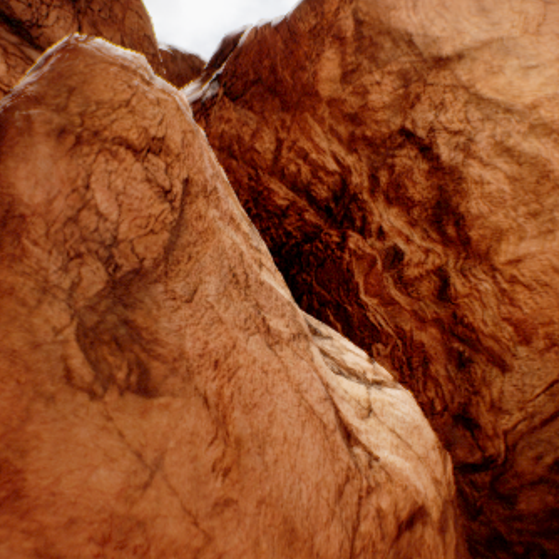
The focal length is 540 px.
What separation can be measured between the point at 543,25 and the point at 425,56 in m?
3.59

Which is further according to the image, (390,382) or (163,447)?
(390,382)

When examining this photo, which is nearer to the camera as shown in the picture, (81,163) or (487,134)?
(81,163)

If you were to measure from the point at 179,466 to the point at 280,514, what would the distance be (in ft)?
3.61

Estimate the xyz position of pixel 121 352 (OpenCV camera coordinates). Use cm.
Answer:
(-138, 63, 458)

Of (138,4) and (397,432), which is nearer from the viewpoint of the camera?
(397,432)

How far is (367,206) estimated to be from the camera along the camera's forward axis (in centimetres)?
1834

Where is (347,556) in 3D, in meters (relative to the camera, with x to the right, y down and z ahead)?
(0.66, 2.75, 5.27)

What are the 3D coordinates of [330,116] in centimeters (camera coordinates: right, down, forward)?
(168, -553, 1844)

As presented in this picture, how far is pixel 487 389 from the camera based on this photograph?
1624 cm

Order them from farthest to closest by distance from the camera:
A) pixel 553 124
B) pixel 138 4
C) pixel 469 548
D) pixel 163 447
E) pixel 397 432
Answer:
pixel 138 4, pixel 469 548, pixel 553 124, pixel 397 432, pixel 163 447

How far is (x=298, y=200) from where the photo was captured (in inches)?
807

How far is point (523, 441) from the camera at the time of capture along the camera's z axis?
15.8 metres

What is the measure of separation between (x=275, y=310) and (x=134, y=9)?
75.1ft

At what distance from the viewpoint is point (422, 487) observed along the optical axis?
22.9 feet

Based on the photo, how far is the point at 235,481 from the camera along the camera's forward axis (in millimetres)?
4635

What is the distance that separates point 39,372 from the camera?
3921mm

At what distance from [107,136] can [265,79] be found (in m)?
15.9

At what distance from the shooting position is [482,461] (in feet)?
54.1

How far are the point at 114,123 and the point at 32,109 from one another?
782 mm

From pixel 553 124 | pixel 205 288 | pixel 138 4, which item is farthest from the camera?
pixel 138 4

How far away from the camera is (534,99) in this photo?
51.2ft

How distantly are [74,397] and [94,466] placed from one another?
549 mm
